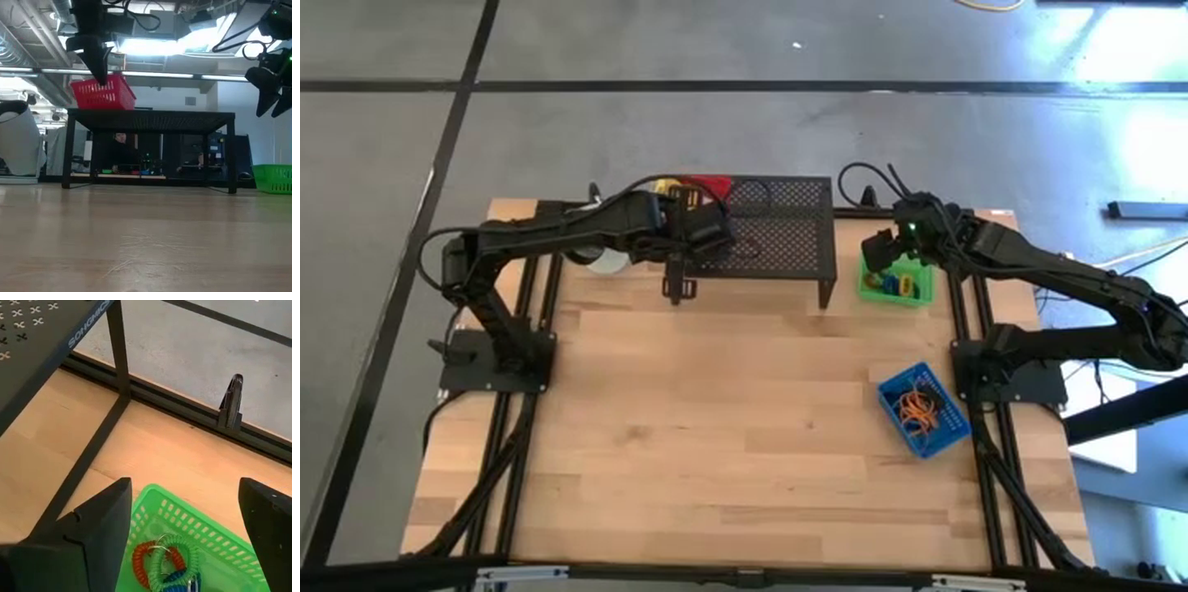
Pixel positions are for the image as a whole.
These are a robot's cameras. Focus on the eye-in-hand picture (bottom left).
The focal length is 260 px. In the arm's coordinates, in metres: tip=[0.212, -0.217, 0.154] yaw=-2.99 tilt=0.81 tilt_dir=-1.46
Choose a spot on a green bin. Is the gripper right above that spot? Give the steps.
Green bin: at (185, 538)
Where the gripper would land: (167, 536)
Offset right in the picture ~ 0.017 m
Offset up in the picture ~ -0.002 m
Picture right, in the arm's axes = (cos(yaw), sin(yaw)) = (cos(-2.99), sin(-2.99)) = (-0.989, -0.151)
Picture up, in the arm's axes = (-sin(yaw), cos(yaw)) = (0.151, -0.989)
Move = offset right * picture right + offset up * picture up = 0.017 * (-0.989, -0.151) + (-0.002) * (0.151, -0.989) = (-0.017, -0.001) m
New position = tip + move = (0.212, -0.217) + (-0.017, -0.001) = (0.195, -0.218) m
Length of the move = sqrt((-0.017)**2 + (-0.001)**2) = 0.017 m
Lined up (within 0.02 m)? 0.017 < 0.02, so yes
